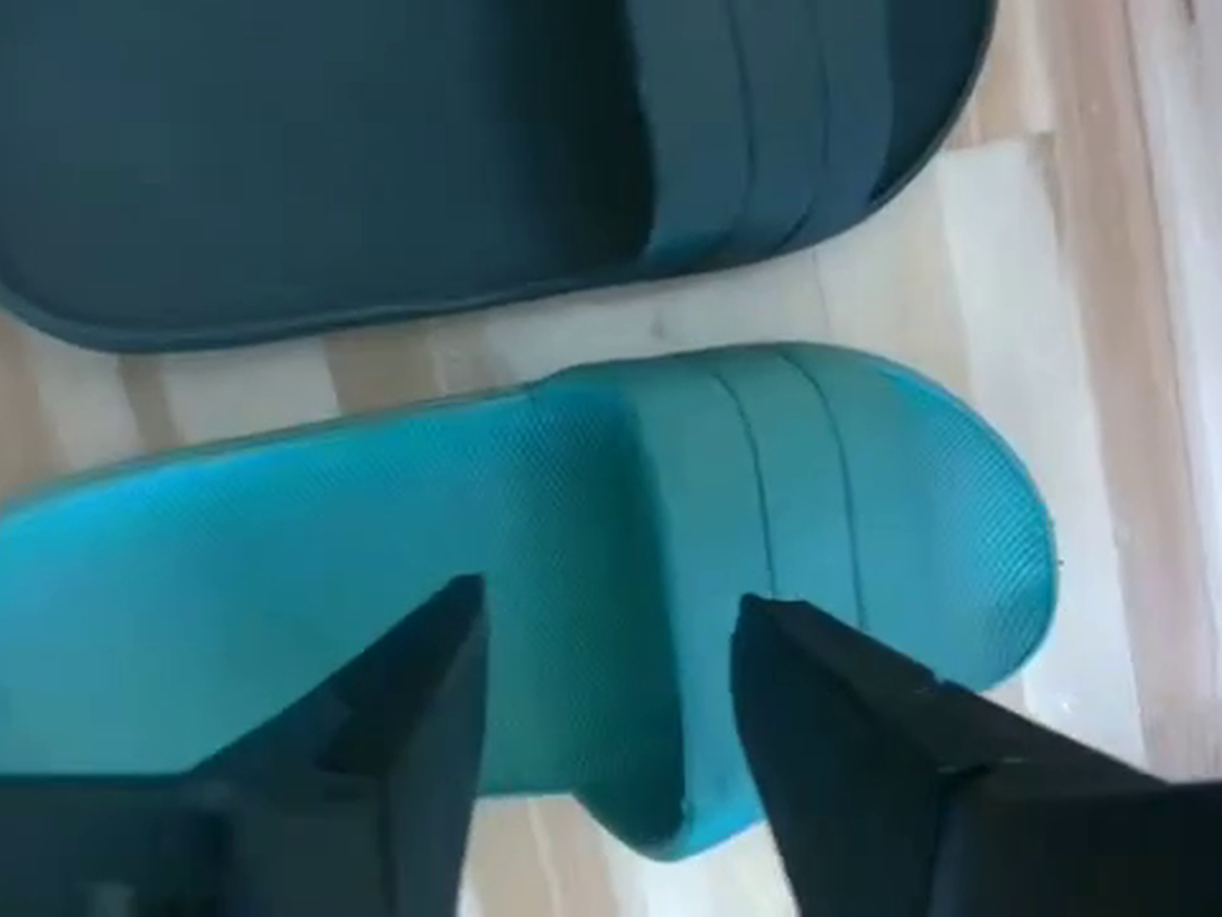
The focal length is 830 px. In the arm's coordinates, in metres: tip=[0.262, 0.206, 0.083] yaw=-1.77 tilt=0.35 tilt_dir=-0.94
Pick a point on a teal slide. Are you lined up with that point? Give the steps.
Teal slide: at (400, 548)
Going straight down, the gripper lands at: (501, 514)
Gap right in the picture ≈ -0.021 m
Gap up in the picture ≈ -0.007 m
Picture right, in the arm's axes = (cos(yaw), sin(yaw)) = (cos(-1.77), sin(-1.77)) = (-0.198, -0.980)
Picture up, in the arm's axes = (-sin(yaw), cos(yaw)) = (0.980, -0.198)
Move = gap right · picture right + gap up · picture up = -0.021 · (-0.198, -0.980) + (-0.007) · (0.980, -0.198) = (-0.003, 0.022) m
Goal = tip + move = (0.262, 0.206) + (-0.003, 0.022) = (0.259, 0.228) m
Length of the move = √((-0.003)² + 0.022²) = 0.022 m
Lined up (within 0.02 m)? 0.022 ≥ 0.02, so no
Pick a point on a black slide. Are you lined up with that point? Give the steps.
Black slide: at (378, 154)
Going straight down, the gripper lands at: (501, 514)
Gap right in the picture ≈ -0.024 m
Gap up in the picture ≈ 0.076 m
Picture right, in the arm's axes = (cos(yaw), sin(yaw)) = (cos(-1.77), sin(-1.77)) = (-0.198, -0.980)
Picture up, in the arm's axes = (-sin(yaw), cos(yaw)) = (0.980, -0.198)
Move = gap right · picture right + gap up · picture up = -0.024 · (-0.198, -0.980) + 0.076 · (0.980, -0.198) = (0.079, 0.008) m
Goal = tip + move = (0.262, 0.206) + (0.079, 0.008) = (0.341, 0.214) m
Length of the move = √(0.079² + 0.008²) = 0.079 m
Lined up (within 0.02 m)? 0.079 ≥ 0.02, so no
